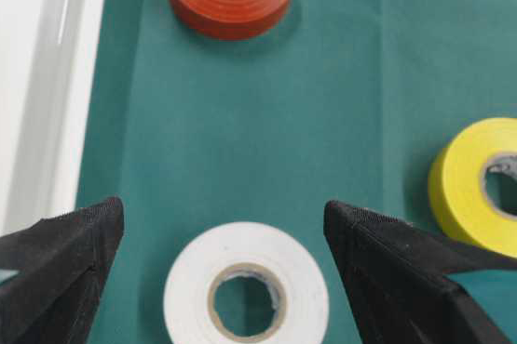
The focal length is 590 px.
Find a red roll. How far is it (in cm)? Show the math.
Location: (220, 11)
Opposite edges: (171, 4), (288, 4)
Size in the image = 288 − 171 = 117 px
Actual size ≈ 6.5 cm
Depth = focal length × actual size / size in the image = 590 × 6.5 / 117 = 32.8 cm
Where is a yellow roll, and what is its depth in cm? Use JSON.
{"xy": [464, 210], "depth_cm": 29.2}
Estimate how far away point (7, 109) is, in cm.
31.2
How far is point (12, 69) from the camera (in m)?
0.320
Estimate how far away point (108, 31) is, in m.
0.333
